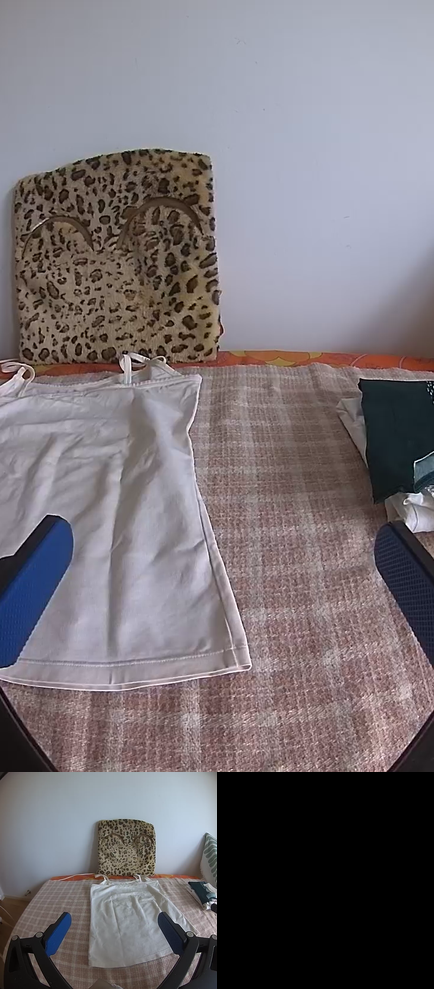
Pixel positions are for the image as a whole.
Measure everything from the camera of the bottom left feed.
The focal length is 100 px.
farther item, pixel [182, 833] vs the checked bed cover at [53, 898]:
pixel [182, 833]
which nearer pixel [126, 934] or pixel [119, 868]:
pixel [126, 934]
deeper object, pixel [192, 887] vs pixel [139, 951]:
pixel [192, 887]
